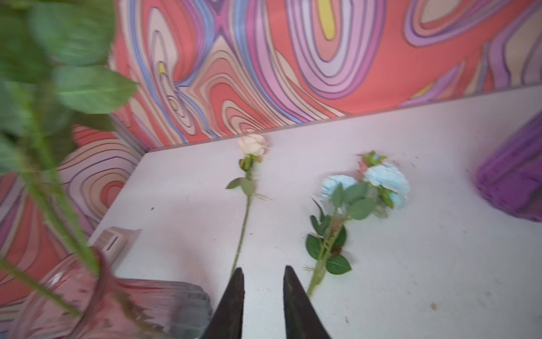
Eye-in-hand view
Numbering them 1 and 2 from the left in this photo, which gets number 1, the pale blue spray at (381, 181) or the cream rose at (253, 144)? the cream rose
Turn this picture upside down. Is the pale blue spray at (381, 181) then on the left or right of the cream rose at (253, 144)? left
